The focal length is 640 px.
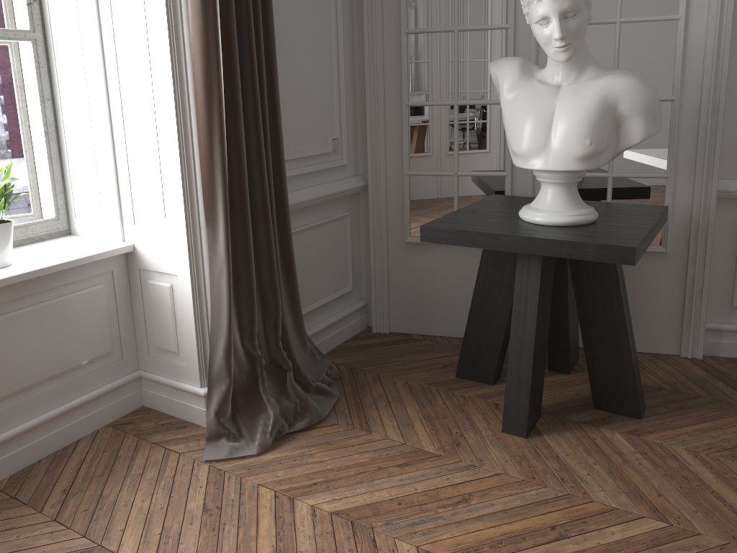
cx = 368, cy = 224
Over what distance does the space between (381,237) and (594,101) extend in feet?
4.37

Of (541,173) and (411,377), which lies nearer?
(541,173)

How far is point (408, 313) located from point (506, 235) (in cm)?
120

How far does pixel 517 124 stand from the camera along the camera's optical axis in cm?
232

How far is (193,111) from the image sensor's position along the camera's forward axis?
2229mm

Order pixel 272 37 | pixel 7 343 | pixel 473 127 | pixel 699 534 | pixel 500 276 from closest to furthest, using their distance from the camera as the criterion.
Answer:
pixel 699 534 < pixel 7 343 < pixel 272 37 < pixel 500 276 < pixel 473 127

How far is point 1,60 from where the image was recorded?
4.87 m

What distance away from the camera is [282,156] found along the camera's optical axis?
8.21ft

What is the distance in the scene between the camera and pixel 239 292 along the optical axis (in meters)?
2.38

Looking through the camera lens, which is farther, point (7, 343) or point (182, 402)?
point (182, 402)

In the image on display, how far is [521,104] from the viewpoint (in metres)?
2.34

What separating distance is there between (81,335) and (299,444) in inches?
35.6

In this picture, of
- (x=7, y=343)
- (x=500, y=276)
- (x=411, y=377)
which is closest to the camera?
(x=7, y=343)

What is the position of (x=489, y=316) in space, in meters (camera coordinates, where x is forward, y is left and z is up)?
(2.65, -0.51, -0.38)

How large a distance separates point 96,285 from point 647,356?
2420mm

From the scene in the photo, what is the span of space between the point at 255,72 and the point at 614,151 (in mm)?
1316

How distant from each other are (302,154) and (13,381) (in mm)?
1414

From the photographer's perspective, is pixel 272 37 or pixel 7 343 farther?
pixel 272 37

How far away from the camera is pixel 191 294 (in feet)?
7.71

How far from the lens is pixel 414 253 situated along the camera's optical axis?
3.20 m

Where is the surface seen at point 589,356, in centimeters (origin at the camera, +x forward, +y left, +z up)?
(246, -85, -51)

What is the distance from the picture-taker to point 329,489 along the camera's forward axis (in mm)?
2039

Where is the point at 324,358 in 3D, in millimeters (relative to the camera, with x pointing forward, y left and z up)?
(2834, 197, -594)
